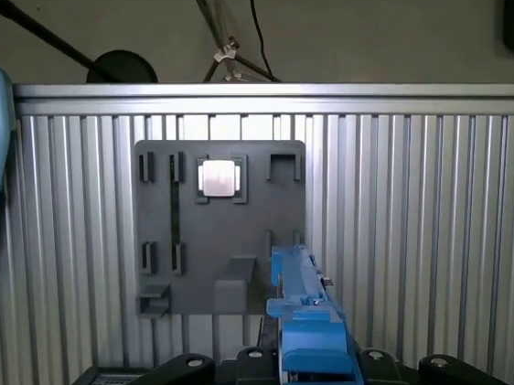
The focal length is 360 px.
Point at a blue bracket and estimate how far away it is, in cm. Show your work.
Location: (316, 346)
Edges: (279, 343), (347, 331)
Span in the image = √((347 − 279)² + (343 − 331)²) = 69 px
True span ≈ 2.2 cm
Depth = focal length × true span ÷ span in the image = 360 × 2.2 ÷ 69 = 11.5 cm
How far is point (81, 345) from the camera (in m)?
0.46
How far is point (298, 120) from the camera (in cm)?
43.8
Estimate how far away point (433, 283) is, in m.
0.45
